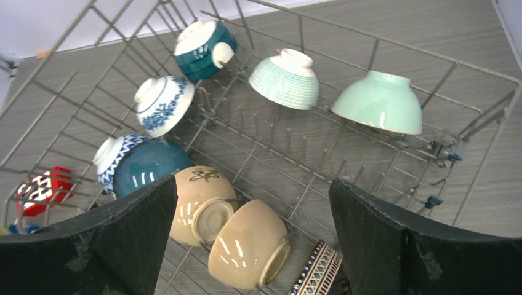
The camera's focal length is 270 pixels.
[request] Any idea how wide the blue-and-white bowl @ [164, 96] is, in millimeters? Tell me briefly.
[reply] A grasp on the blue-and-white bowl @ [164, 96] requires a jaw opening of about 103 millimeters.
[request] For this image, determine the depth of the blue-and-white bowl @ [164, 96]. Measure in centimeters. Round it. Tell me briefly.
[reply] Measured from the camera, the blue-and-white bowl @ [164, 96] is 42 centimeters away.
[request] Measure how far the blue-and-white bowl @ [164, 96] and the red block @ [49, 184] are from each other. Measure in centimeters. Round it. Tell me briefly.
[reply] Between the blue-and-white bowl @ [164, 96] and the red block @ [49, 184], the distance is 32 centimeters.
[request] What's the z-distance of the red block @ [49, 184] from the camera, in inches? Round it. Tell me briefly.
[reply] The distance from the camera to the red block @ [49, 184] is 20 inches.
